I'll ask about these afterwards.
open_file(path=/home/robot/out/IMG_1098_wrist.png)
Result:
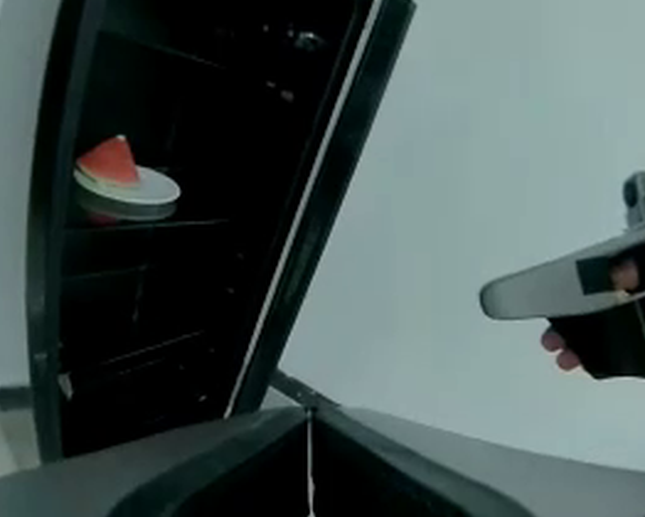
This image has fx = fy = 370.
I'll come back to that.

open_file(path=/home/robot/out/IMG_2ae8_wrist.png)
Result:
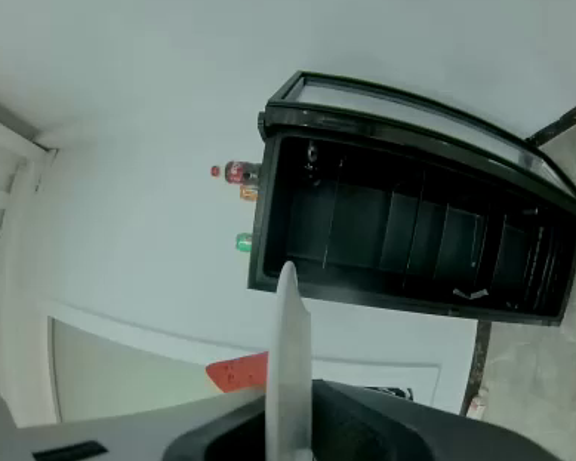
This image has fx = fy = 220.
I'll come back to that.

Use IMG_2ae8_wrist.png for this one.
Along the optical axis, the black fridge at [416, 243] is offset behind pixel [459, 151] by 32.9cm.
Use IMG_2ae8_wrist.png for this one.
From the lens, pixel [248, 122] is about 85.3cm away.
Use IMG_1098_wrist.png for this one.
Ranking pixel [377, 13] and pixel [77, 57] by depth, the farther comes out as pixel [377, 13].
